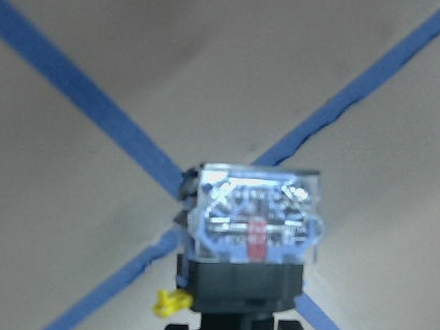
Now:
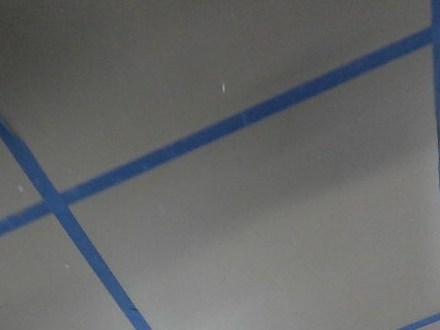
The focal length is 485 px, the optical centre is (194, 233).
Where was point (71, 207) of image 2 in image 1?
out of view
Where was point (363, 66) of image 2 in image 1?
out of view
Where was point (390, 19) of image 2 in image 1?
out of view
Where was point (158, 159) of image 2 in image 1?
out of view
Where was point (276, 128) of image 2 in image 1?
out of view
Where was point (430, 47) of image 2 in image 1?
out of view
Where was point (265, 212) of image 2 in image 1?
out of view
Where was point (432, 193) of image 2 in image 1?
out of view
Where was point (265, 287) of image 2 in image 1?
out of view
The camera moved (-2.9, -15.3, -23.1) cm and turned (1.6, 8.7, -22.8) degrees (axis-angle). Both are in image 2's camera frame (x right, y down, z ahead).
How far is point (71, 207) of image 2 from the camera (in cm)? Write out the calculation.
Match in image 1: out of view, so can't triangulate
Estimated depth ≈ 29.3 cm
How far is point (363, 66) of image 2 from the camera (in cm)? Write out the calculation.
Match in image 1: out of view, so can't triangulate
Estimated depth ≈ 27.3 cm
